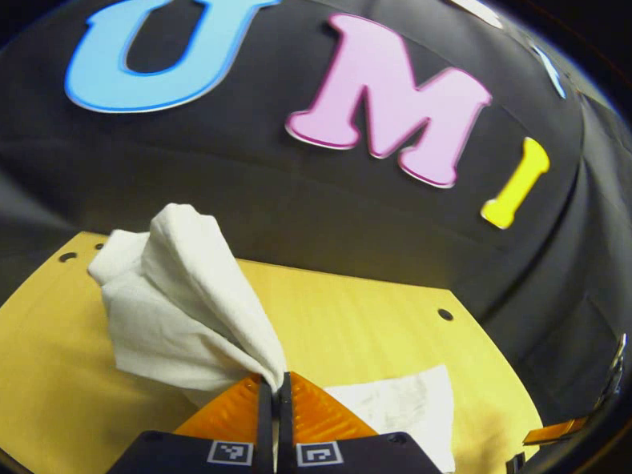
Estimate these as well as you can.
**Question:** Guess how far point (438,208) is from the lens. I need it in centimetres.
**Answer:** 50.7 cm.

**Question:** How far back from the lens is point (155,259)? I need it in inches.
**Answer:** 4.8 in.

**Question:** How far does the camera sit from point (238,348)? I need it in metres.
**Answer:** 0.113 m.

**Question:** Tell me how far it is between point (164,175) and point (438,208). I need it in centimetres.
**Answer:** 54.4 cm.

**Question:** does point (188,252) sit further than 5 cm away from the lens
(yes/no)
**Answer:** Yes.

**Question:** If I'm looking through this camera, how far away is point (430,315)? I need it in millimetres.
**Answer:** 594 mm.

